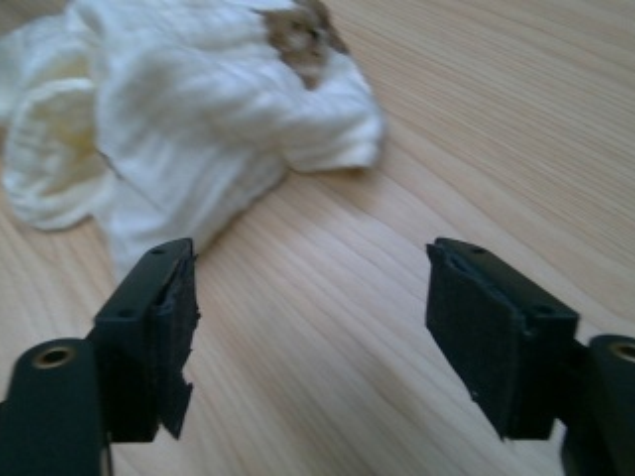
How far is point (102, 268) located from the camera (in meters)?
0.147

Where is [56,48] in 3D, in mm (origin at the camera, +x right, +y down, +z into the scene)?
(-94, -69, 146)

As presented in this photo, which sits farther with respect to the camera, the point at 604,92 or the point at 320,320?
the point at 604,92

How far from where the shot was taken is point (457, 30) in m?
0.211

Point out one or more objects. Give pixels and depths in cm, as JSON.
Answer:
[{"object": "cloth", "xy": [183, 119], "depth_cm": 14.0}]

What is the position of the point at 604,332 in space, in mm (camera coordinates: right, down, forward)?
(83, 27, 134)

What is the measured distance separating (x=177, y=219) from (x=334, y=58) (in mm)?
86

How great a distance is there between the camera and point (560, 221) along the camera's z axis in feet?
0.506

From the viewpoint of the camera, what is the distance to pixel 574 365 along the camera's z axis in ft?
0.236

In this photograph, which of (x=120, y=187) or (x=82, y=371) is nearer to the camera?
(x=82, y=371)

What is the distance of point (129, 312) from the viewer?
0.212ft

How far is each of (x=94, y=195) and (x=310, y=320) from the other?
0.101 metres

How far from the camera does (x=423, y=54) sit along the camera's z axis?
203 millimetres

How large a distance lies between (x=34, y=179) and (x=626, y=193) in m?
0.215

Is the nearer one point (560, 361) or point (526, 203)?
point (560, 361)

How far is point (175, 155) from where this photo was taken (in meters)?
0.143

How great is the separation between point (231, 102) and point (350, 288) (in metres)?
0.073

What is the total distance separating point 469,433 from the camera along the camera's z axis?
0.119 meters
